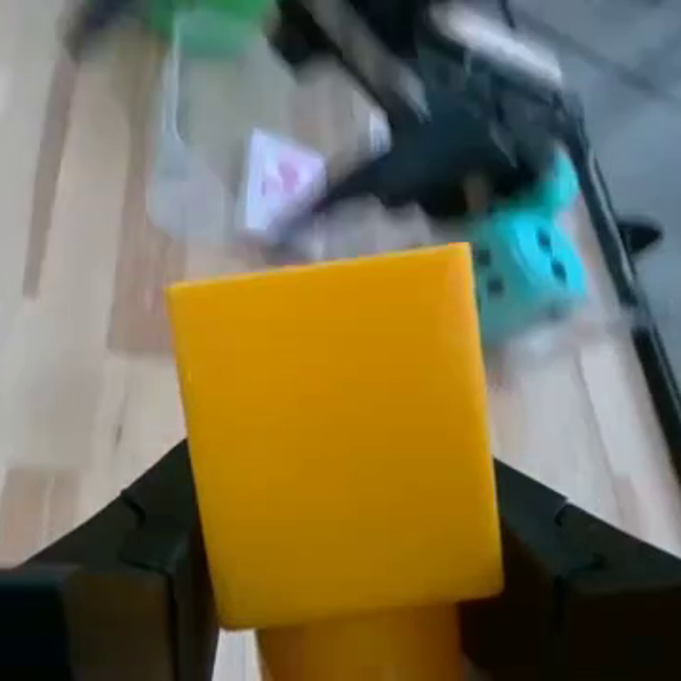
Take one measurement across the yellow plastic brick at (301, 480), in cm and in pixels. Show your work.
Actual size: about 3.3 cm
Edges: (195, 494), (490, 457)
Size in pixels = sqrt((490 - 195)^2 + (494 - 457)^2) = 297 px
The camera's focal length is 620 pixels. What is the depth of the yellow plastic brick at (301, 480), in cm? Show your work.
Depth = focal length * actual size / size in pixels = 620 * 3.3 / 297 = 6.9 cm
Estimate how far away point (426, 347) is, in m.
0.066
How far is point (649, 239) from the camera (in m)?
0.713
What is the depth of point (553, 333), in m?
0.544
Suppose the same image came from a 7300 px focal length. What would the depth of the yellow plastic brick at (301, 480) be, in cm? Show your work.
Depth = focal length * actual size / size in pixels = 7300 * 3.3 / 297 = 81.1 cm
